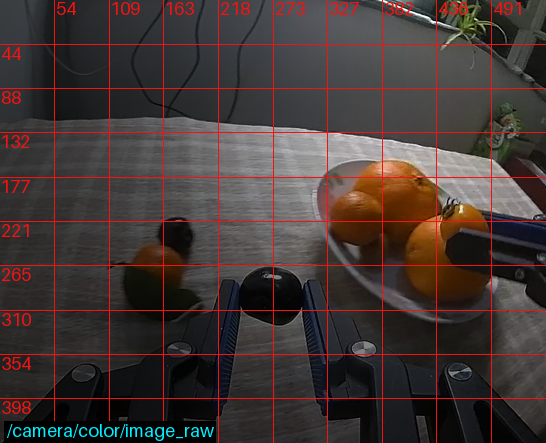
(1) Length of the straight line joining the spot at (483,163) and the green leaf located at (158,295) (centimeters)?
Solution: Approximately 56.4 cm
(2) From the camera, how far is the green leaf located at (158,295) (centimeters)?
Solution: Approximately 16.4 cm
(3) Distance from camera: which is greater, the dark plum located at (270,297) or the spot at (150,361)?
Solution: The dark plum located at (270,297)
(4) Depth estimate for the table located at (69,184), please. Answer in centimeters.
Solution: Approximately 23.2 cm
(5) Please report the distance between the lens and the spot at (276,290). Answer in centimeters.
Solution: Approximately 11.7 cm
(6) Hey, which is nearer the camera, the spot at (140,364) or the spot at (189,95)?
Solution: The spot at (140,364)
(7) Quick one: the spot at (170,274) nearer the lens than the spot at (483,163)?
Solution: Yes
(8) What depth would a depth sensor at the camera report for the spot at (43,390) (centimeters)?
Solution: Approximately 12.1 cm
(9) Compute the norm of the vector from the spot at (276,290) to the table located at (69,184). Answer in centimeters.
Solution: Approximately 21.6 cm
